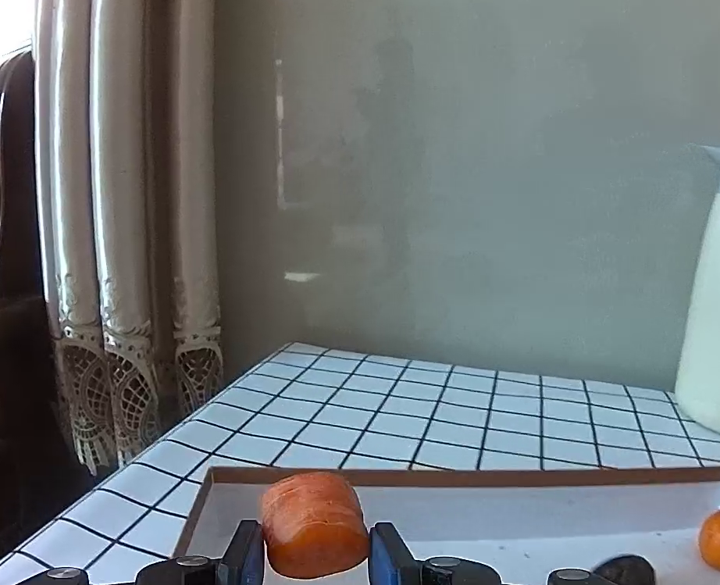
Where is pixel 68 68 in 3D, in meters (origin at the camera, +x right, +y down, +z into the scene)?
(-0.311, -0.262, 0.557)

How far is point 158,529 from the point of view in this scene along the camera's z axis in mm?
314

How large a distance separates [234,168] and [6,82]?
0.33 meters

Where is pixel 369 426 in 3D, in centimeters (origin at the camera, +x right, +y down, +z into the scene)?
(0.8, 11.0, 47.5)

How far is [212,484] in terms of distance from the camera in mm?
299

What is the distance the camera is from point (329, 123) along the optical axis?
65.9 cm

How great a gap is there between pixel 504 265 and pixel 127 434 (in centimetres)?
46.6

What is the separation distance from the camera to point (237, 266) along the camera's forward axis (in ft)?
2.37

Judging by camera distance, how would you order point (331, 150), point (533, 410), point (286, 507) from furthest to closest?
point (331, 150)
point (533, 410)
point (286, 507)

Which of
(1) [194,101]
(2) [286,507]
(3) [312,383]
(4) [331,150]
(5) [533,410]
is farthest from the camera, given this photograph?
(4) [331,150]

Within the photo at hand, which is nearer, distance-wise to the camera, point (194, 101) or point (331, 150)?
point (194, 101)

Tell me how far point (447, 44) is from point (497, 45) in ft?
0.18

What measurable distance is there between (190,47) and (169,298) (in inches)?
11.50

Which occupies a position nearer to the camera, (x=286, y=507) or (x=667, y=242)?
(x=286, y=507)

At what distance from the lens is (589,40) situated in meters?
0.56

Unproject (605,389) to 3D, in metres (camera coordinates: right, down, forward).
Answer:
(0.260, 0.093, 0.572)

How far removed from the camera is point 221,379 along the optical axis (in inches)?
27.41

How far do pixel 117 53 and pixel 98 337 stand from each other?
1.051ft

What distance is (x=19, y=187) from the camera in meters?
0.64

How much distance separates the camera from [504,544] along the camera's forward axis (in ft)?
1.02

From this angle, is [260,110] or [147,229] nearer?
[147,229]

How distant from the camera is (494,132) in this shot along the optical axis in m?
0.61

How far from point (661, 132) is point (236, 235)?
513mm
